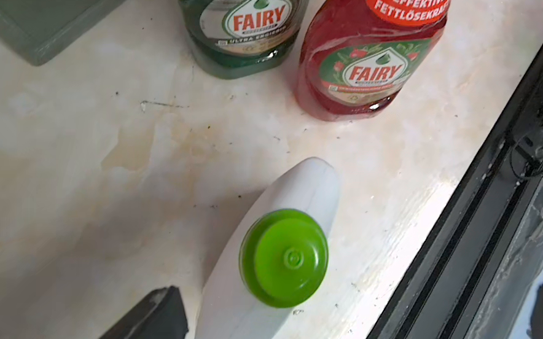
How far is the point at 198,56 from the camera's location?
1.070ft

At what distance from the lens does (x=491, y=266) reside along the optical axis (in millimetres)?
343

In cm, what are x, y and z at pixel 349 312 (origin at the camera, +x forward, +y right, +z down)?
(33.2, 6.2, 9.8)

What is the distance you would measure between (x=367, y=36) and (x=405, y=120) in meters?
0.16

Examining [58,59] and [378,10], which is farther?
[58,59]

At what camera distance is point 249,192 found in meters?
0.34

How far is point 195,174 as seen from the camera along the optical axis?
0.34 metres

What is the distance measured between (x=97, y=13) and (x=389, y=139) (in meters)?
0.26

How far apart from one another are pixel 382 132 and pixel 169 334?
284 mm

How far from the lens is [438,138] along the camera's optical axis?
359mm

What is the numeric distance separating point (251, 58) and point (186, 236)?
130mm

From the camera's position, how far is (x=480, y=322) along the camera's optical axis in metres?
0.33

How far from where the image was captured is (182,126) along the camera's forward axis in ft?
1.13

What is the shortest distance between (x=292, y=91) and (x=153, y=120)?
110 millimetres

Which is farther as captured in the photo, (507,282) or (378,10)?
(507,282)

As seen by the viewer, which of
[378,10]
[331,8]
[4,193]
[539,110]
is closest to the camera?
[378,10]

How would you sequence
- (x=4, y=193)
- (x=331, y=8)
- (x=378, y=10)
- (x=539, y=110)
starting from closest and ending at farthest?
1. (x=378, y=10)
2. (x=331, y=8)
3. (x=4, y=193)
4. (x=539, y=110)

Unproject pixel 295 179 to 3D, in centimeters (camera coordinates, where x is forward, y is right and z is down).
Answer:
(18.8, 1.2, 0.3)

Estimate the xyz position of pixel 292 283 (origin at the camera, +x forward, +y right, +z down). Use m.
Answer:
(0.135, 0.008, 0.031)

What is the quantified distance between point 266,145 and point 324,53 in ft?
0.36

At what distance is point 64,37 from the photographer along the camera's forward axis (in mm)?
342

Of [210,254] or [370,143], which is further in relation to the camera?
[370,143]

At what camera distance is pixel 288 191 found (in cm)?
18.2
